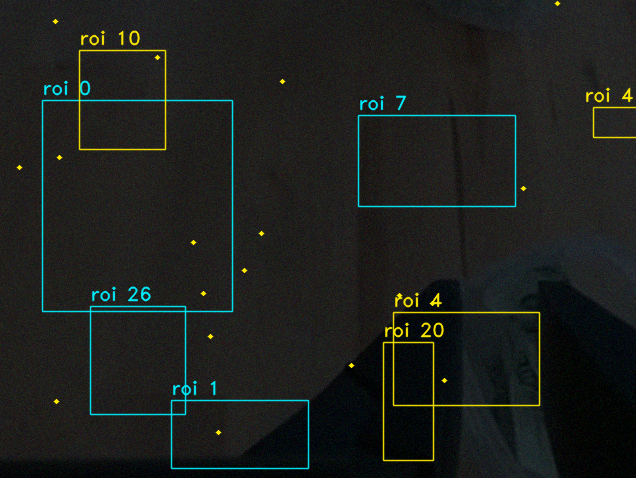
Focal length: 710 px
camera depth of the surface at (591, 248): 23.3 centimetres
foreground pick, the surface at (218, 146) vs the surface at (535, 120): the surface at (218, 146)
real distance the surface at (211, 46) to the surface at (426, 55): 9.9 centimetres
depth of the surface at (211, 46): 30.8 centimetres
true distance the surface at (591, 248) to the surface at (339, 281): 9.3 centimetres
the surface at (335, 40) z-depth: 32.4 centimetres
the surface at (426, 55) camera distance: 33.3 centimetres
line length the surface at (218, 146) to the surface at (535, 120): 15.0 centimetres
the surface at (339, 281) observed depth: 26.9 centimetres
